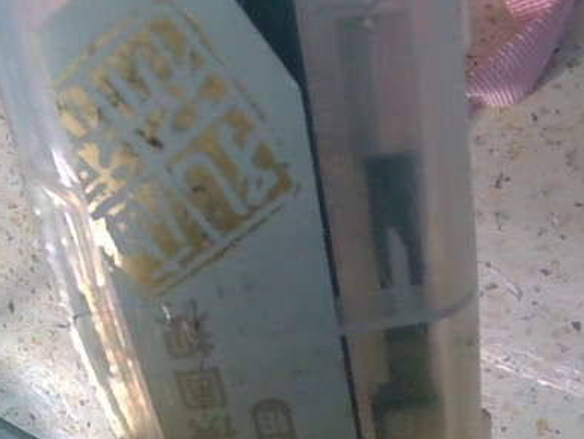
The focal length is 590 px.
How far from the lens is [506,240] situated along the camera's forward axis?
166 mm

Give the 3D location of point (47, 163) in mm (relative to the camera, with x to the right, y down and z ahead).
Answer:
(-25, -6, 63)

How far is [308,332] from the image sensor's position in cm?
6.2

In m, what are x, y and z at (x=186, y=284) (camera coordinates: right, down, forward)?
(-0.011, 0.007, 0.063)

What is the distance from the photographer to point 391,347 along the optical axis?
0.063 metres

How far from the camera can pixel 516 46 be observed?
0.509 feet

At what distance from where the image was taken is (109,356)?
6.8 centimetres

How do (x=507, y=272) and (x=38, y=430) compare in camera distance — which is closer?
(x=507, y=272)

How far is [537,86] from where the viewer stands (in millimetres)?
155

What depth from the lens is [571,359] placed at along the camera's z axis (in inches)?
6.46

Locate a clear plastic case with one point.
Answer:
[246, 246]

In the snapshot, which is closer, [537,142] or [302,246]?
[302,246]

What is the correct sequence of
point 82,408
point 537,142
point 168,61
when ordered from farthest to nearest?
point 82,408, point 537,142, point 168,61

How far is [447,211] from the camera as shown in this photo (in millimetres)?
61

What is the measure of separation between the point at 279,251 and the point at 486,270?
0.124m
